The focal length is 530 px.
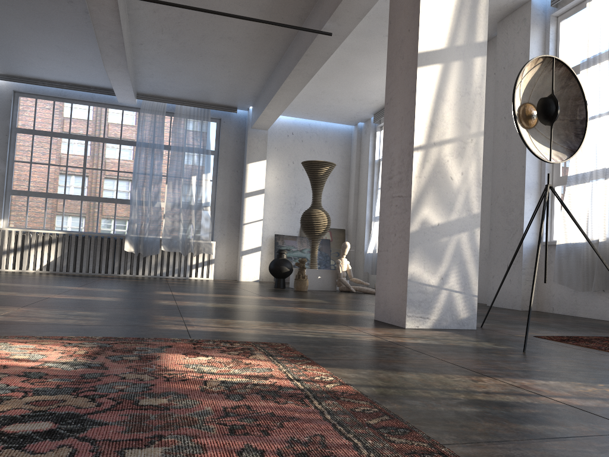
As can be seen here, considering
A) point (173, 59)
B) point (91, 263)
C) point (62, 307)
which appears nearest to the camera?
point (62, 307)

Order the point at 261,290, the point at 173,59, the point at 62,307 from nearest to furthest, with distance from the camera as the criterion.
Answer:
the point at 62,307 → the point at 261,290 → the point at 173,59

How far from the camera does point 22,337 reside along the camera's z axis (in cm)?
231

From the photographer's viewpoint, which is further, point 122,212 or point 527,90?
point 122,212

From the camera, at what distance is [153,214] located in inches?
447

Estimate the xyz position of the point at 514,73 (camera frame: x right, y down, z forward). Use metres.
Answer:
(2.49, -2.20, 6.98)

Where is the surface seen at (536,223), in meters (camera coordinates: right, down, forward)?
(2.64, -0.21, 6.66)

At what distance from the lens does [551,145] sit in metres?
3.53

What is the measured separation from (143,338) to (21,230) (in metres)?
9.76

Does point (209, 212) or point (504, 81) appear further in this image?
point (209, 212)

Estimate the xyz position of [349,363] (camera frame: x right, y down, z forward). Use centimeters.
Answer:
(10, 53, 225)

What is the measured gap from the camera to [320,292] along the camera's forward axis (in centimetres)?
850

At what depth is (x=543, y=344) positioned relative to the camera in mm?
3232

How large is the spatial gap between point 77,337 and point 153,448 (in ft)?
5.04

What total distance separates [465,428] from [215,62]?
9.19m

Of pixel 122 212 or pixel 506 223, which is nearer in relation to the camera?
pixel 506 223

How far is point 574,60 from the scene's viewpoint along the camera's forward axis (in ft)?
21.1

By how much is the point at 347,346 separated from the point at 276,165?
1028 cm

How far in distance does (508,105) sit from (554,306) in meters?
2.72

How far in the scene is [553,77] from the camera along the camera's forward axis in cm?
356

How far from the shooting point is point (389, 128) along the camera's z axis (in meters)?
4.27

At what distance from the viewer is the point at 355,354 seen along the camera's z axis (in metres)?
2.49

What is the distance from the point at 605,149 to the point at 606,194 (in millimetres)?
569
